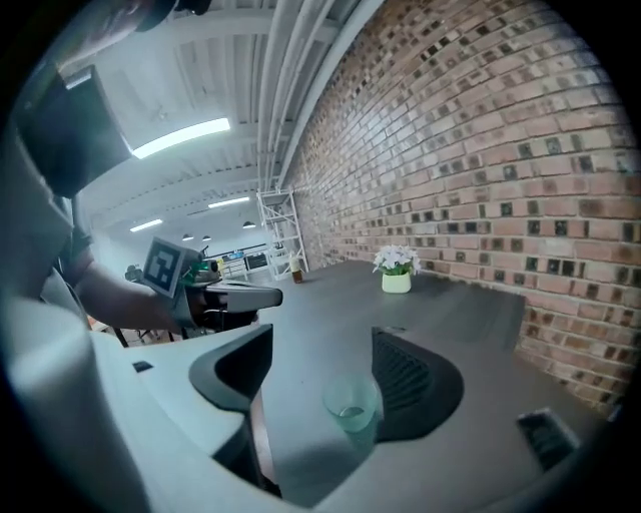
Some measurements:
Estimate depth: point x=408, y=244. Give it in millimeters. 743 mm.
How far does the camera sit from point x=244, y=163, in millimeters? 2941 mm.
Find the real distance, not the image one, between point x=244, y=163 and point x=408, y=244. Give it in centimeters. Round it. 368 cm.
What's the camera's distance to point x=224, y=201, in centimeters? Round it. 357 cm.
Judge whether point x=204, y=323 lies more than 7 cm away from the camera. Yes.
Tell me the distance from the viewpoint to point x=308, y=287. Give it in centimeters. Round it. 87 cm.
